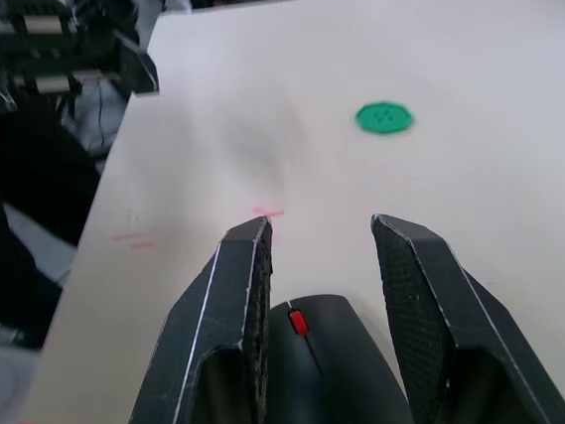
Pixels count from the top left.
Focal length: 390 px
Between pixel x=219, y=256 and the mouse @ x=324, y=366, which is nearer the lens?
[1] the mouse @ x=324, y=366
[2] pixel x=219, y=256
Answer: 2
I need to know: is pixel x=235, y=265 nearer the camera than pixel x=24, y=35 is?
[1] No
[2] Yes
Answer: 2
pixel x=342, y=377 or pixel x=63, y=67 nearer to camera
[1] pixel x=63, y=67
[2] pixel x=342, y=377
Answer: 2
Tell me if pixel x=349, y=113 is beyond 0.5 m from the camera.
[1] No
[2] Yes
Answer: 1
